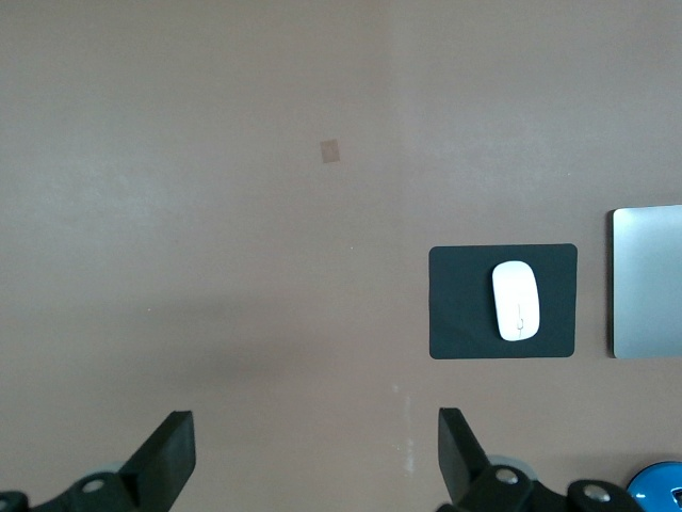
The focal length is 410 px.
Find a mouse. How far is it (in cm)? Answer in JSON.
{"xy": [515, 287], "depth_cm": 56.2}
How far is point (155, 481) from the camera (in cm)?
11.9
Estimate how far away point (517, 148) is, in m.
0.558
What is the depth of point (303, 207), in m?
0.576
